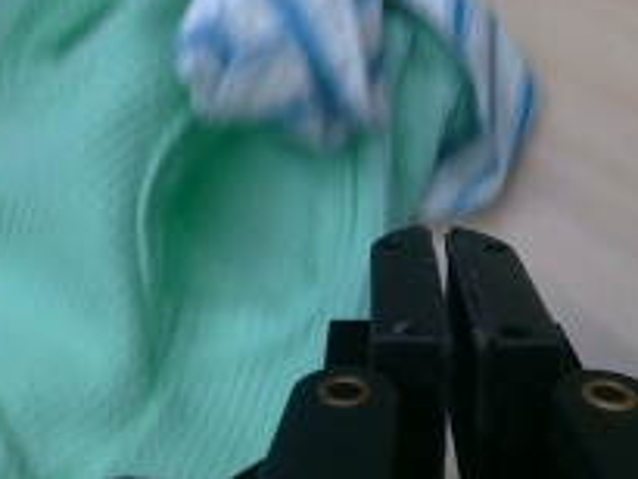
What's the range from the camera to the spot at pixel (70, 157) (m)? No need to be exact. 0.13 meters
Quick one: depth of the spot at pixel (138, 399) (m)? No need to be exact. 0.11 meters
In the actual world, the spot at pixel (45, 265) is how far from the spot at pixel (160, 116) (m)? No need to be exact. 0.03 meters
